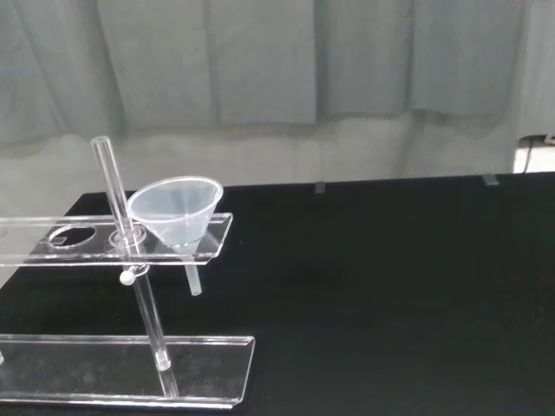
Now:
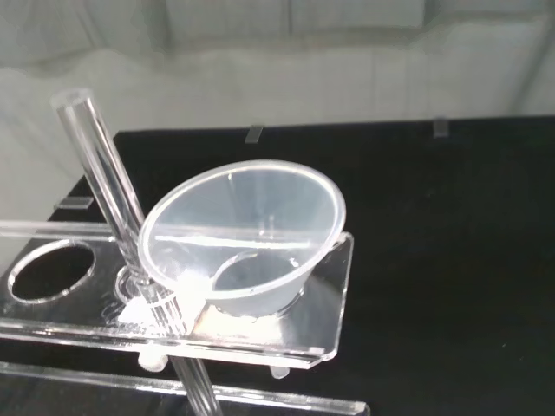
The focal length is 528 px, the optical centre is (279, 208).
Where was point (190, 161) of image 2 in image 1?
hidden
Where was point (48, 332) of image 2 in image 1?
[73, 260]
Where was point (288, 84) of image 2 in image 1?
[217, 162]
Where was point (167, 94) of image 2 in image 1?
[120, 169]
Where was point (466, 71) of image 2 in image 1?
[347, 154]
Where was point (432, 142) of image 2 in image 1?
[313, 196]
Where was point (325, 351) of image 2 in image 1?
[214, 256]
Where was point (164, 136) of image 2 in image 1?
hidden
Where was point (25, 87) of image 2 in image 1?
out of view
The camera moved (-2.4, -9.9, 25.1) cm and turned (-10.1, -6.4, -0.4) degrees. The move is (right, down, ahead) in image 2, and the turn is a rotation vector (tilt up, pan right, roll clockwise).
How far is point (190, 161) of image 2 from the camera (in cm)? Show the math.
Same point in image 1: hidden, so can't triangulate
Depth by eye ≈ 71.7 cm
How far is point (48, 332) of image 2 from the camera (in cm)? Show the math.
Same point in image 1: (73, 260)
Lens distortion: small
Corrected for the turn = (73, 260) rotated by (10.1, 6.4, 0.4) degrees = (139, 165)
Disparity in y = 165 − 332 = -167 px
Pixels from centre = 165 − 208 = -43 px
Depth = (focal length × move down − pixels from centre × move ahead) ÷ disparity = (528 × (-9.9) − (-43) × 25.1) ÷ (-167) = (-5227.2 − (-1079.3)) ÷ (-167) = -4147.9 ÷ (-167) = 24.8 cm
